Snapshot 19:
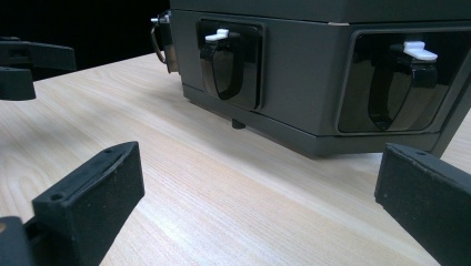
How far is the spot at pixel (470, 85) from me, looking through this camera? approx. 19.8 centimetres
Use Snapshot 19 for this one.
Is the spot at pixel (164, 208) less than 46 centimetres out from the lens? yes
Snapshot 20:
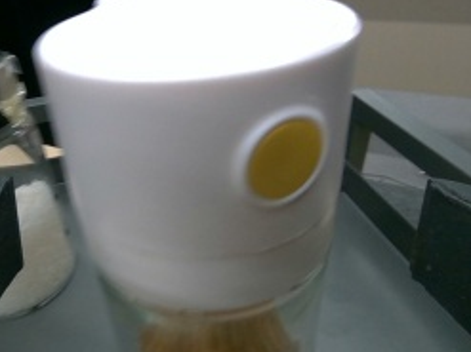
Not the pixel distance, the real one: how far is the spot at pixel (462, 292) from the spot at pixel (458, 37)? approx. 169.6 centimetres
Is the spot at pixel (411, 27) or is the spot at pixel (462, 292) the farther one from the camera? the spot at pixel (411, 27)
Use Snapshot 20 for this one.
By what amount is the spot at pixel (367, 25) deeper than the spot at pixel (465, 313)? approx. 149.2 centimetres
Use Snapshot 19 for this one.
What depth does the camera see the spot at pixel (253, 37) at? approx. 22.1 centimetres
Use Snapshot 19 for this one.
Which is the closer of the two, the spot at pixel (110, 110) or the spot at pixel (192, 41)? the spot at pixel (192, 41)
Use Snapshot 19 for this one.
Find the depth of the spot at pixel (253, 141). approx. 26.9 centimetres
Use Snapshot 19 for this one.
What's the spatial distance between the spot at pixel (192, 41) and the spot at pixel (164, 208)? approx. 20.1 centimetres
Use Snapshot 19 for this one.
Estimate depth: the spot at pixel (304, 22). approx. 19.2 centimetres
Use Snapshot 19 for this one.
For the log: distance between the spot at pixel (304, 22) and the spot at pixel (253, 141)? approx. 12.9 centimetres
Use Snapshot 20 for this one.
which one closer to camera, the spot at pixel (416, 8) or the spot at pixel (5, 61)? the spot at pixel (5, 61)
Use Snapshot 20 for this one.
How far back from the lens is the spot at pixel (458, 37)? approx. 154.2 centimetres
